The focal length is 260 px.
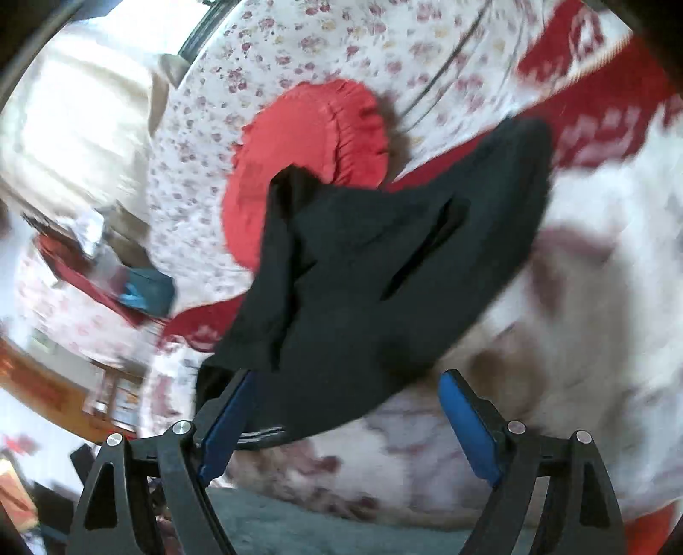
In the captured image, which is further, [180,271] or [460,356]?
[180,271]

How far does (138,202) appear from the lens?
92.9cm

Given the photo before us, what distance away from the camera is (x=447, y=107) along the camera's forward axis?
1.107 ft

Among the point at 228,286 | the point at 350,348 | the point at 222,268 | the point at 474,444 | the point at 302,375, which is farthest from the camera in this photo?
the point at 222,268

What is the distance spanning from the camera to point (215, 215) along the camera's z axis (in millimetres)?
644

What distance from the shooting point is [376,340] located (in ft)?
0.584

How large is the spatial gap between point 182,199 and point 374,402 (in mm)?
825

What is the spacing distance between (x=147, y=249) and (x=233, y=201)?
0.728 meters

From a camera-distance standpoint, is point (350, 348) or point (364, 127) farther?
point (364, 127)

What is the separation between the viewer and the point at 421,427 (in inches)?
5.33

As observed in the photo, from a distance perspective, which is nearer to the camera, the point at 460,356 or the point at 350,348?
the point at 460,356

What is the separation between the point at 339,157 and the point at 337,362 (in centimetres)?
29.8

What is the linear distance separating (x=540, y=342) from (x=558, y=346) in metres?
0.011

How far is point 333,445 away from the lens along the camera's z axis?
0.176 metres

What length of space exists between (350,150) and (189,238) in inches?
24.52

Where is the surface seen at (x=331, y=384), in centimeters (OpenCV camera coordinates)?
(-0.9, 6.2, 19.3)

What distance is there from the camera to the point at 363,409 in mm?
169

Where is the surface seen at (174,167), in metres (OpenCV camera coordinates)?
(-0.506, -0.401, 0.595)

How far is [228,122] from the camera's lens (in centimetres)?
48.1

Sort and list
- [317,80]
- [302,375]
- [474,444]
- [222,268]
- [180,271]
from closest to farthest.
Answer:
[474,444], [302,375], [317,80], [222,268], [180,271]

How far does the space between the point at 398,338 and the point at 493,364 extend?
0.211 ft

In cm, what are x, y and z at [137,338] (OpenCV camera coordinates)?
(-128.2, 22.7, 126.4)

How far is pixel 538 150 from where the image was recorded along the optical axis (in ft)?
0.422
